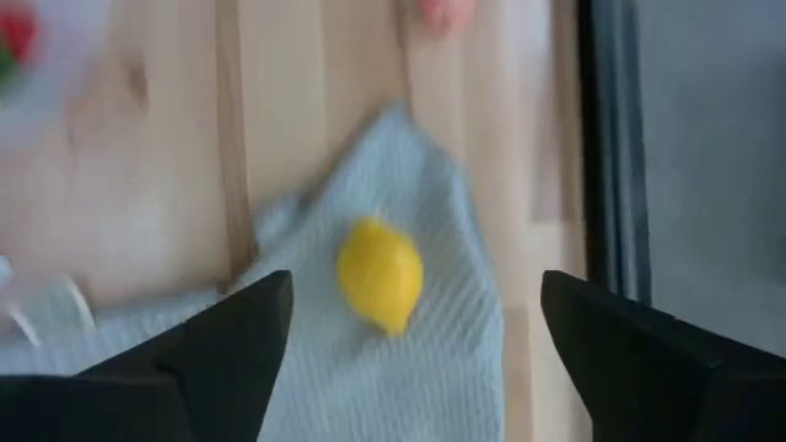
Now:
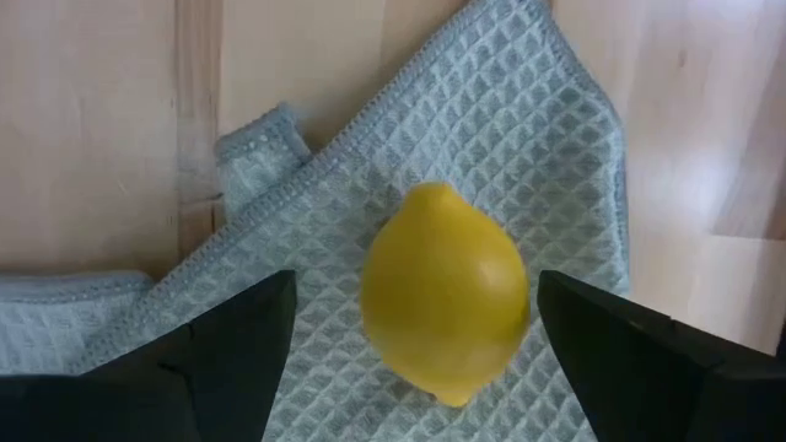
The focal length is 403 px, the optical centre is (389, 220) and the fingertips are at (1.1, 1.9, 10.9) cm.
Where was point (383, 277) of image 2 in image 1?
[352, 265]
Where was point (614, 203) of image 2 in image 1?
[464, 209]
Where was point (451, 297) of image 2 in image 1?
[386, 268]
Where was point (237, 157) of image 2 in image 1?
[266, 219]
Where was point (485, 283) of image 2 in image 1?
[398, 265]
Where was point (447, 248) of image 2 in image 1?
[381, 245]
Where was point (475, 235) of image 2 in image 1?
[393, 243]
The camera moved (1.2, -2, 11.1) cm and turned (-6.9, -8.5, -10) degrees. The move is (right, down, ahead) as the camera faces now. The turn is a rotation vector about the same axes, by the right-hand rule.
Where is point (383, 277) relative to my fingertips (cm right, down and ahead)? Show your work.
In image 1: (352, 265)
Lens distortion: small
Corrected for the turn = (352, 265) rotated by (6.9, 8.5, 10) degrees = (409, 215)
Shift in y = 215 - 277 = -62 px
Pixels from centre = 215 - 220 = -5 px
Depth = (focal length × move down - pixels from centre × move ahead) / shift = (403 × (-2) - (-5) × 11.1) / (-62) = (-806 - (-55.5)) / (-62) = -750.5 / (-62) = 12.1 cm
Right of the camera = (x - centre x) × depth / focal length = (383 - 389) × 12.1 / 403 = -0.2 cm
Down from the camera = (y - centre y) × depth / focal length = (277 - 220) × 12.1 / 403 = 1.7 cm
Offset = (right, down, depth) - fingertips = (-0.2, 1.7, 12.1) - (1.1, 1.9, 10.9) = (-1.3, -0.2, 1.2) cm
Between the fingers? maybe
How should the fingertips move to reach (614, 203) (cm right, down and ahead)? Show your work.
In image 1: (464, 209)
Lens distortion: small
Corrected for the turn = (464, 209) rotated by (6.9, 8.5, 10) degrees = (534, 178)
Shift in x = 534 - 614 = -80 px
Pixels from centre = 534 - 389 = 145 px
Depth = (focal length × move right - pixels from centre × move ahead) / shift = (403 × 1.2 - 145 × 11.1) / (-80) = (483.6 - 1609.5) / (-80) = -1125.9 / (-80) = 14.1 cm
Right of the camera = (x - centre x) × depth / focal length = (614 - 389) × 14.1 / 403 = 7.9 cm
Down from the camera = (y - centre y) × depth / focal length = (203 - 220) × 14.1 / 403 = -0.6 cm
Offset = (right, down, depth) - fingertips = (7.9, -0.6, 14.1) - (1.1, 1.9, 10.9) = (6.8, -2.5, 3.2) cm
Between the fingers? no
